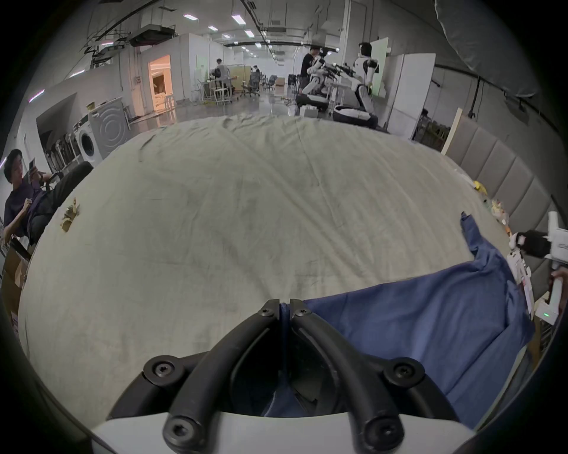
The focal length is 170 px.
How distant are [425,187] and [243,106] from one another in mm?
4297

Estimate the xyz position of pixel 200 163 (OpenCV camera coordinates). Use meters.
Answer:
(-0.185, -0.141, 0.324)

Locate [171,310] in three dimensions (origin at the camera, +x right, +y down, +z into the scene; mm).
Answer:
(-116, 85, 135)

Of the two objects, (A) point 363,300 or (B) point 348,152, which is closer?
(A) point 363,300

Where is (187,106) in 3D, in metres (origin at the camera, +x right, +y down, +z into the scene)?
(-3.047, -3.825, 3.844)

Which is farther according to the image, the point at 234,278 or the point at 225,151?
the point at 225,151

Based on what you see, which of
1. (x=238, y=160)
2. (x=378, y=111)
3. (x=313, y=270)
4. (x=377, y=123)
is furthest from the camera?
(x=378, y=111)

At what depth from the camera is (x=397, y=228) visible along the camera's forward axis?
0.23m

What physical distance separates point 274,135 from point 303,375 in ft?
1.73

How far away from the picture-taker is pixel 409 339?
12.1 cm

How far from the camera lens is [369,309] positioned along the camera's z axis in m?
0.15

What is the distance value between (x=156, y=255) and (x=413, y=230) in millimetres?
391

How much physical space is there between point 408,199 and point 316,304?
1.006 feet

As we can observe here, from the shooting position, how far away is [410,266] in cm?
18.9

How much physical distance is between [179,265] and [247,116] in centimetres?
70.8

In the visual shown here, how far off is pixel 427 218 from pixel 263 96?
6.15 m

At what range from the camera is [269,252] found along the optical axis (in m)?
0.19

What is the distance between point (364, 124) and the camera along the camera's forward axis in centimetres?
212.0

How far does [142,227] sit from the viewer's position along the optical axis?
0.20 m

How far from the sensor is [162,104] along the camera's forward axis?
393.2cm

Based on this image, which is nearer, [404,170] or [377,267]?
[377,267]

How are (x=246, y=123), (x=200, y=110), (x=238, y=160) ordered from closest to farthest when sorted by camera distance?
1. (x=238, y=160)
2. (x=246, y=123)
3. (x=200, y=110)

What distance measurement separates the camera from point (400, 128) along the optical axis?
2.16 metres
